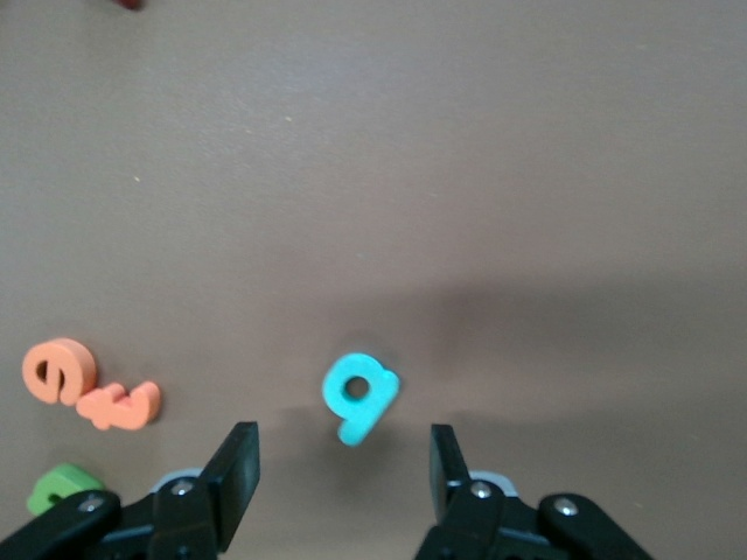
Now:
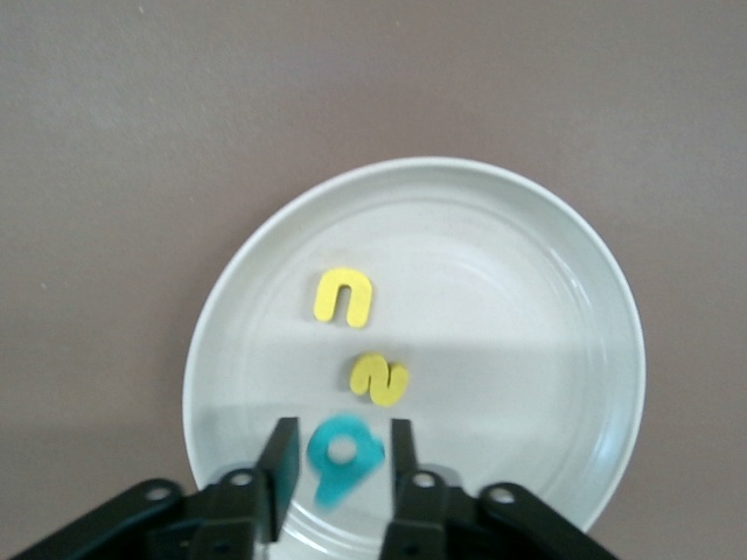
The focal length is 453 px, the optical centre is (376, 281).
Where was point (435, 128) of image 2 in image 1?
out of view
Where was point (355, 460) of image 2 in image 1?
moved
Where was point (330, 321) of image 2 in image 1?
out of view
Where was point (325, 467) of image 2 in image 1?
moved
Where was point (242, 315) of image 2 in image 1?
out of view
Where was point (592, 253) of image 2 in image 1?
out of view
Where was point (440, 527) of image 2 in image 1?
on the gripper
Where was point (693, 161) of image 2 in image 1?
out of view
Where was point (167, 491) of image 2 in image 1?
on the gripper
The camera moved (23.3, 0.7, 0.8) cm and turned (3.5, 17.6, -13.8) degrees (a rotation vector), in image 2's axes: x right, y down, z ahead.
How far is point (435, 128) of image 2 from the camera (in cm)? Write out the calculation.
Match in image 1: out of view, so can't triangulate
Estimated depth ≈ 20.2 cm
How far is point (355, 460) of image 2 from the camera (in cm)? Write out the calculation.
Match in image 1: it moved, so can't triangulate
Estimated depth ≈ 15.2 cm
